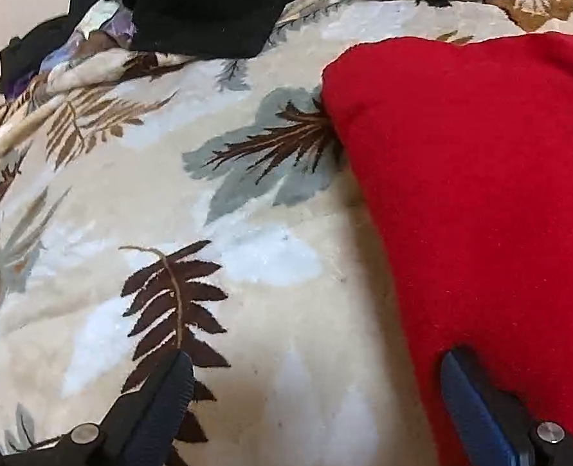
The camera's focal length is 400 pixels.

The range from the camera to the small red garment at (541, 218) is 4 in.
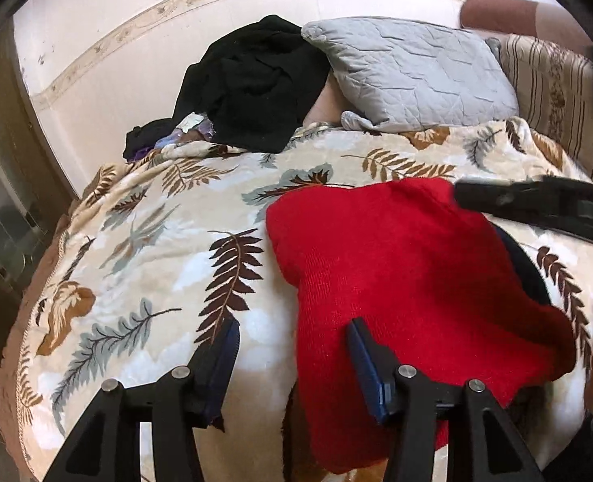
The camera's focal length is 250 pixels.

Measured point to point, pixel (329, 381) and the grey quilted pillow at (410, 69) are 23 in apart.
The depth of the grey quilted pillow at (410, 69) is 16 in.
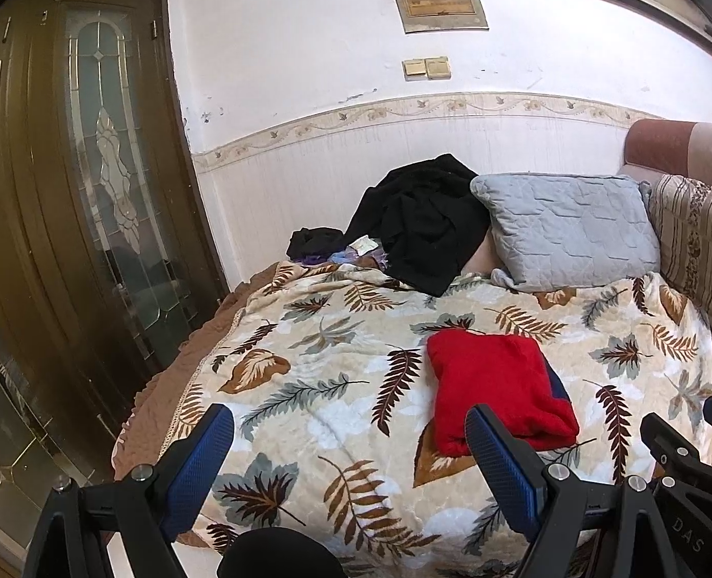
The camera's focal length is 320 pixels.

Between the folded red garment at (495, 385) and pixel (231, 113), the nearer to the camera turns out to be the folded red garment at (495, 385).
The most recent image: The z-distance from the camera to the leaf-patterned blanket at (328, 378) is 21 in.
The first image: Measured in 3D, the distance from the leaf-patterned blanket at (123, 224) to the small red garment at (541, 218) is 10 in.
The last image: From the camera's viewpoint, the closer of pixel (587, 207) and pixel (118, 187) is pixel (587, 207).
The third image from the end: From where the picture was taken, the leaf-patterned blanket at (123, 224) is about 10 in away.
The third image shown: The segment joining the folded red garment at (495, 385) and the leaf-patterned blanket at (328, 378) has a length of 11 in.
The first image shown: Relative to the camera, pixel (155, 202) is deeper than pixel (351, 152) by 3 in.
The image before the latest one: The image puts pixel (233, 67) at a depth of 20 in.
